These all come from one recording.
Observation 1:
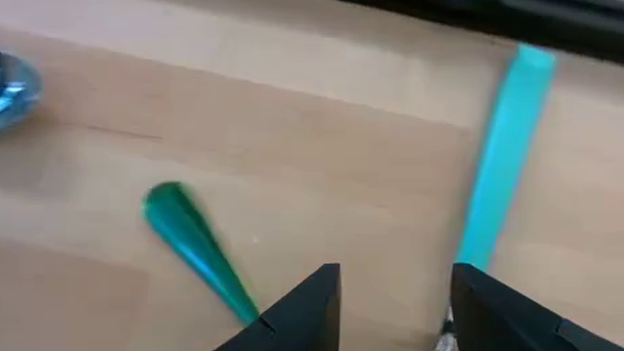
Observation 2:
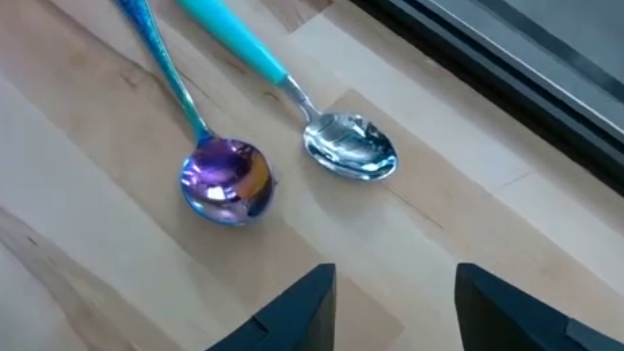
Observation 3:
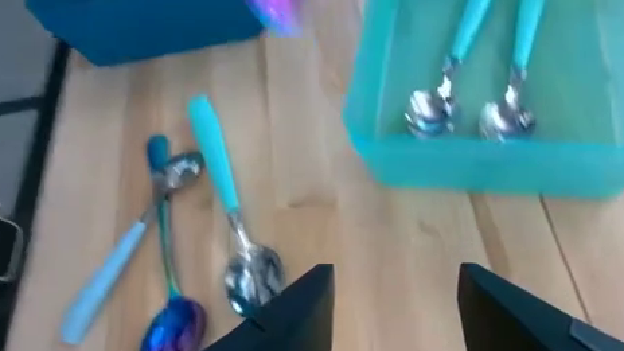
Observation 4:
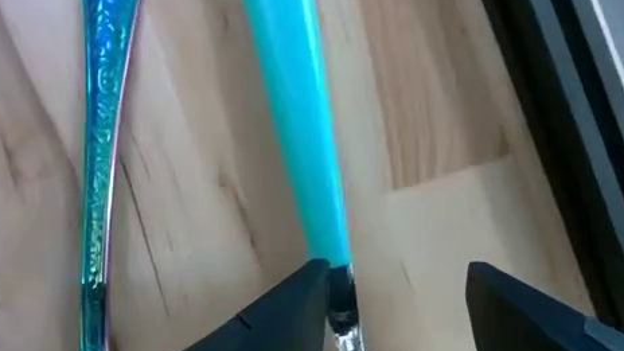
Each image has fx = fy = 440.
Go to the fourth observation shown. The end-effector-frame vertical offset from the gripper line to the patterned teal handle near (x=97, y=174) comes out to 28 mm up.
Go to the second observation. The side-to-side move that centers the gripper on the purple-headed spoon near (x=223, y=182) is 76 mm to the left.
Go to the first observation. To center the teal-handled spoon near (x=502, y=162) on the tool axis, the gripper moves 47 mm to the right and 11 mm up.
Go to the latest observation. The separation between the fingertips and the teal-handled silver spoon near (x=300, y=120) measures 49 mm.
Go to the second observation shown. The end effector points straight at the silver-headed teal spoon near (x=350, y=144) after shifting 19 mm to the left and 9 mm up.
